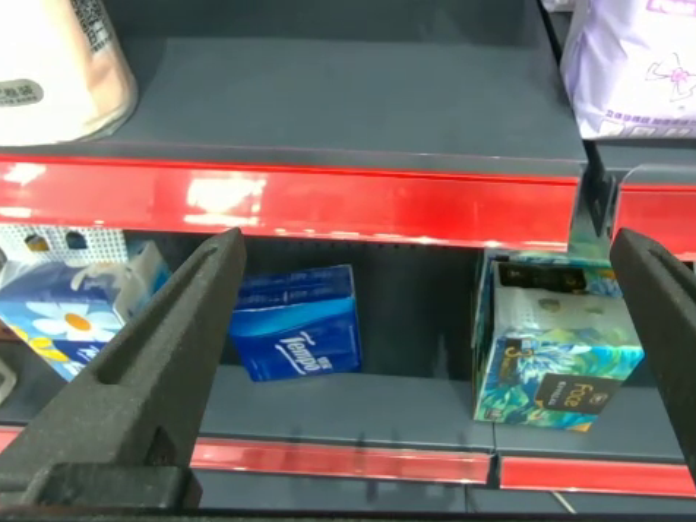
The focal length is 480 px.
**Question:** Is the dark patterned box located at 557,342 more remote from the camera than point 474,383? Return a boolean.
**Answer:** False

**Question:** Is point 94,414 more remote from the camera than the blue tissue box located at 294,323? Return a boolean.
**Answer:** False

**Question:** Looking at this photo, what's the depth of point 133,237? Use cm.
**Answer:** Somewhere near 52.7 cm.

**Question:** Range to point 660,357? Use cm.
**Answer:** It's about 9.5 cm away.

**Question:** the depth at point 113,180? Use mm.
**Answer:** Looks like 277 mm.

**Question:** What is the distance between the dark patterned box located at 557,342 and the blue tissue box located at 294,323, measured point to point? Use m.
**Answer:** About 0.286 m, straight-line.

